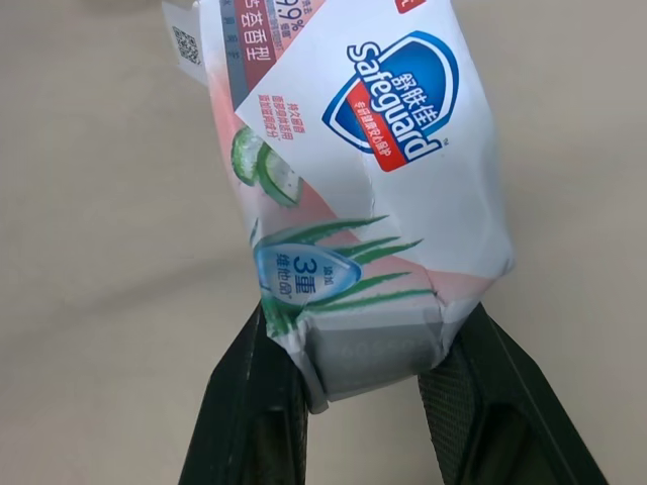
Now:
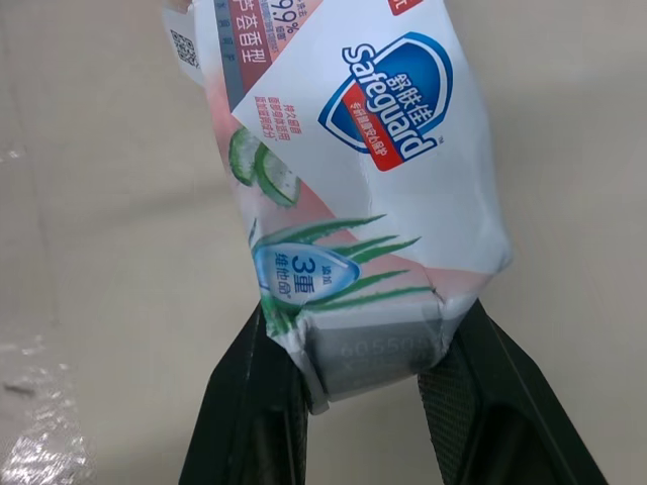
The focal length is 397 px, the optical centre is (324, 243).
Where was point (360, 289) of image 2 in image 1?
moved
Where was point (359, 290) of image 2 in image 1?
moved
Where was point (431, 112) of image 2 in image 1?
moved
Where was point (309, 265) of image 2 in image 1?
moved
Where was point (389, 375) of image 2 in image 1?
on the gripper
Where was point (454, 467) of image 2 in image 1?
on the gripper
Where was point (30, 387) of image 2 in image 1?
out of view
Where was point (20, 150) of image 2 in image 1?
out of view
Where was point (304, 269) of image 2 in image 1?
moved
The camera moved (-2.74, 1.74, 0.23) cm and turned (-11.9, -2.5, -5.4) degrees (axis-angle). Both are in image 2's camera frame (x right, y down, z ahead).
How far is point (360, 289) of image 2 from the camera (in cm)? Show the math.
In image 1: it moved, so can't triangulate
Estimated depth ≈ 6.2 cm
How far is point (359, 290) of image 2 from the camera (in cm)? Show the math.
In image 1: it moved, so can't triangulate
Estimated depth ≈ 6.2 cm
